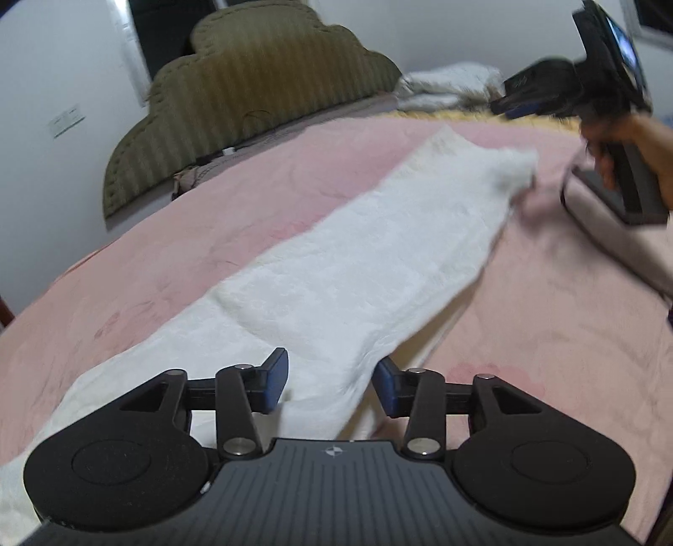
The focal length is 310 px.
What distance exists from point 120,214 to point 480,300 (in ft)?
4.76

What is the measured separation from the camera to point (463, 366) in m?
0.17

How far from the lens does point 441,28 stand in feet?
4.57

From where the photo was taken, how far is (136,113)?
3.420 feet

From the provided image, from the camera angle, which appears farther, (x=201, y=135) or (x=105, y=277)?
(x=201, y=135)

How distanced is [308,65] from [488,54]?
108.1 centimetres

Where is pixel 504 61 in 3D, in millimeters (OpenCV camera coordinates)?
(1002, -1308, 1294)

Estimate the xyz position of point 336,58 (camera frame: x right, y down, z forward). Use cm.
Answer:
(1.3, -128.5, 144.9)

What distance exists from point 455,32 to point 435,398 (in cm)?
216.0

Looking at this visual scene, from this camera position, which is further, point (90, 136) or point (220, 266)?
point (90, 136)

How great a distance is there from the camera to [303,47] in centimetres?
132.1

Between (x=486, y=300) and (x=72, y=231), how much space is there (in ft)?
5.02

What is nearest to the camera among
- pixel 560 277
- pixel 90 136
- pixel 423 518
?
pixel 423 518

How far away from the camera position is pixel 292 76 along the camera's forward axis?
136.3 cm

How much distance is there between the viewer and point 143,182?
3.742 ft

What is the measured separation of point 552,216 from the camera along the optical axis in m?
0.26

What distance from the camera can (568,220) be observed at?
9.72 inches

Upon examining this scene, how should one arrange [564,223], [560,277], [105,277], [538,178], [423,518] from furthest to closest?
[105,277] → [538,178] → [564,223] → [560,277] → [423,518]

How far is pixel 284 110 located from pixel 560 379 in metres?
1.63

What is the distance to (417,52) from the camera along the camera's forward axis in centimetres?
162.6

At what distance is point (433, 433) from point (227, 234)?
14.45 inches

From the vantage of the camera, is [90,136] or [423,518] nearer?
[423,518]

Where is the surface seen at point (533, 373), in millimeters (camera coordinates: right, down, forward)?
(118, 53, 154)
